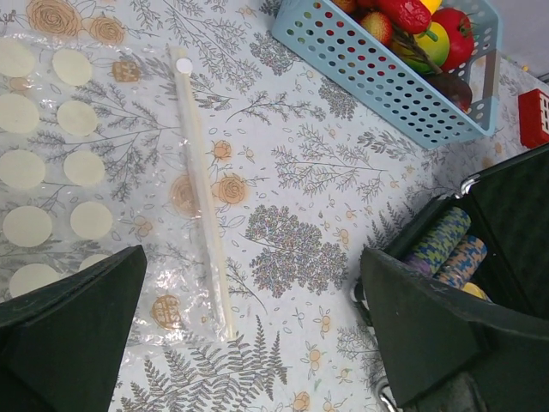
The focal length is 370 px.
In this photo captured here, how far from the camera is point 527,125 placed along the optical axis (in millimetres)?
675

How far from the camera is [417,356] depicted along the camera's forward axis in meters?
0.099

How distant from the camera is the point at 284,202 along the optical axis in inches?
14.96

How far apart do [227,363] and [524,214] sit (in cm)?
35.5

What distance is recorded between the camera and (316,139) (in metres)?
0.419

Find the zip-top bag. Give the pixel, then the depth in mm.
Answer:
(3, 163), 252 mm

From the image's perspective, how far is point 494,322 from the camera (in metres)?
0.075

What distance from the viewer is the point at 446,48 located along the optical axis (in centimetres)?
45.9

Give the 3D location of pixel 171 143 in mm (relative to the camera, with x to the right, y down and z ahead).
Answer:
(-93, -56, 328)

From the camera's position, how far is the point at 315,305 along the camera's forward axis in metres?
0.378

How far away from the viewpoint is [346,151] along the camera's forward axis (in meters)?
0.440

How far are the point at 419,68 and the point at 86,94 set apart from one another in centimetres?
36.7

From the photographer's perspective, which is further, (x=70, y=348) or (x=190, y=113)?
(x=190, y=113)

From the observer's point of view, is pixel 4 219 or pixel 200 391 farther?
pixel 200 391

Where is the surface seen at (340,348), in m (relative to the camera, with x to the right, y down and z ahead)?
(0.068, 0.149, 0.384)

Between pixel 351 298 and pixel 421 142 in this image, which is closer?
pixel 351 298

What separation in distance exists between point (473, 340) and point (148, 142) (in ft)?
0.973

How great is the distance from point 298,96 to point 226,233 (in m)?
0.182
